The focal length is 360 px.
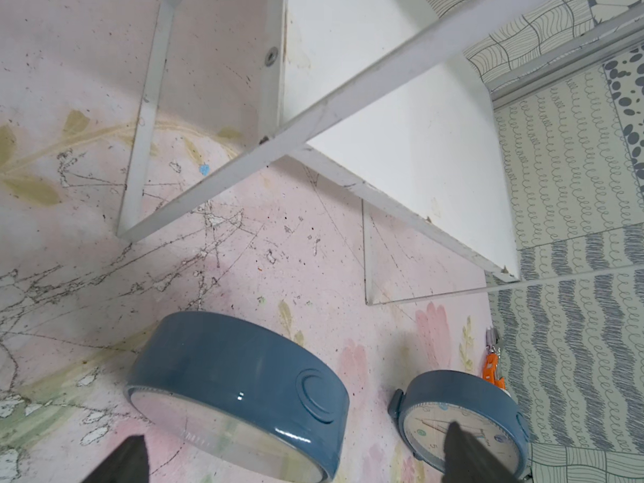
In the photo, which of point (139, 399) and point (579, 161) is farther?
point (579, 161)

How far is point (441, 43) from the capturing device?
9.8cm

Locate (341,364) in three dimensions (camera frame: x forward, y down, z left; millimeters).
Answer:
(377, 121, -19)

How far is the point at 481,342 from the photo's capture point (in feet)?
2.19

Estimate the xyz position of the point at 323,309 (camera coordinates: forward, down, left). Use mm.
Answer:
(374, 66, 0)

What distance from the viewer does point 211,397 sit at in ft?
0.49

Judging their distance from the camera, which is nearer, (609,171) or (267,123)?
(267,123)

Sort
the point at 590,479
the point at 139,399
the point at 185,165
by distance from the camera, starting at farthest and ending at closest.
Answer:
the point at 590,479 → the point at 185,165 → the point at 139,399

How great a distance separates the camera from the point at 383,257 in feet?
1.59

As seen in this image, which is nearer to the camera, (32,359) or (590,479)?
(32,359)

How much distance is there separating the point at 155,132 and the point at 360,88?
217 millimetres

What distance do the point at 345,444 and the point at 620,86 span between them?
32.57 inches

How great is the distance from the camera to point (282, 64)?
144 millimetres

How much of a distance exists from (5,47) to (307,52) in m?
0.20

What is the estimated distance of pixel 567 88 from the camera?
0.81 meters

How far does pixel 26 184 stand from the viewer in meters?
0.20

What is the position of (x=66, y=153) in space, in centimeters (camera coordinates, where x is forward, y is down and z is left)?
(22.3, -5.3, 16.4)

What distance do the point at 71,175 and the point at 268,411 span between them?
188 millimetres

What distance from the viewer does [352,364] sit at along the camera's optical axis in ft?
1.28

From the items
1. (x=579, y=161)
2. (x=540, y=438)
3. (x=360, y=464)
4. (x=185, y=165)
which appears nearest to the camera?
(x=185, y=165)

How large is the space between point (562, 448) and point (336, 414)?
727mm

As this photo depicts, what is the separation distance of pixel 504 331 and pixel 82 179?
2.675 feet

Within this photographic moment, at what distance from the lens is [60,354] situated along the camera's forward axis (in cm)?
19.7
